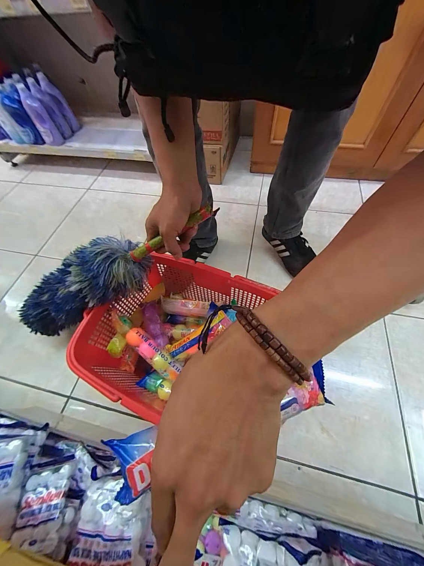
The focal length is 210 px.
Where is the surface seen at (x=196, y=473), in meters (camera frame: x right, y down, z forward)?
(-0.010, 0.118, 0.130)

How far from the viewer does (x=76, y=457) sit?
329 mm

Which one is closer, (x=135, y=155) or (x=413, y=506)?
(x=413, y=506)

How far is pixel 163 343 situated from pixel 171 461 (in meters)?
0.357

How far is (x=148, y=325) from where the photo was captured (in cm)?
47.4

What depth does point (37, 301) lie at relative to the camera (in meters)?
0.488

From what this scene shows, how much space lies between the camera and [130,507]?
0.268 meters

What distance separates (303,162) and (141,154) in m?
0.701

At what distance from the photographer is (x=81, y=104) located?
1.061 m

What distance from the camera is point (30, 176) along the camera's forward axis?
108.7 centimetres

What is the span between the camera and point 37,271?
0.787 metres

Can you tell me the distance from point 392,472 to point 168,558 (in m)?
0.547

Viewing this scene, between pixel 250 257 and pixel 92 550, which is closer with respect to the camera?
pixel 92 550

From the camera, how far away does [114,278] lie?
375 millimetres

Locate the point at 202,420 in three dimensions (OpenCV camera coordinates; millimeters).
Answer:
(-6, 92, 140)

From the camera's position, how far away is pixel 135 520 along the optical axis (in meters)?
0.263

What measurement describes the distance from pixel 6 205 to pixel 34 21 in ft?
2.729

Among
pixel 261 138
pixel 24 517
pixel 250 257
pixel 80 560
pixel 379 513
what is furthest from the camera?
pixel 261 138

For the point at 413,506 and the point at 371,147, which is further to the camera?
the point at 371,147

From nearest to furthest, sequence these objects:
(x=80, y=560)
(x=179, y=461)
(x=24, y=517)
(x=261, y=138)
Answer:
(x=179, y=461), (x=80, y=560), (x=24, y=517), (x=261, y=138)

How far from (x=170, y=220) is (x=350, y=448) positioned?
60.0 cm

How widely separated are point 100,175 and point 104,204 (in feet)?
0.733

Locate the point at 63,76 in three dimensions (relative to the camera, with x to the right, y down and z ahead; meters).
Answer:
(-0.725, -1.006, 1.023)
